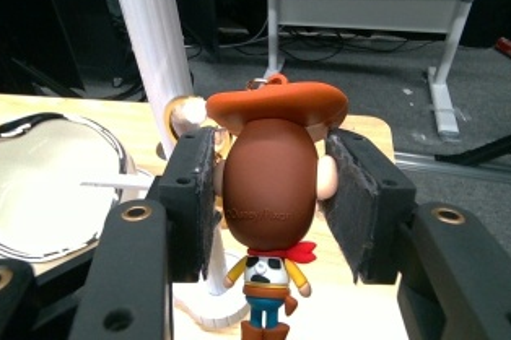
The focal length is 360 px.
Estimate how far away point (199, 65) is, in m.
1.908
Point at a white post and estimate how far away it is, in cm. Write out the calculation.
Pixel: (148, 39)
Edge pixels: (133, 54), (182, 40)
Apparent size = sqrt((182 - 133)^2 + (54 - 40)^2) = 51 px
Real size ≈ 1.9 cm
Depth = focal length * real size / apparent size = 360 * 1.9 / 51 = 13.4 cm
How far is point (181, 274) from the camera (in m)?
0.079
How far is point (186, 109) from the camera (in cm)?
13.5
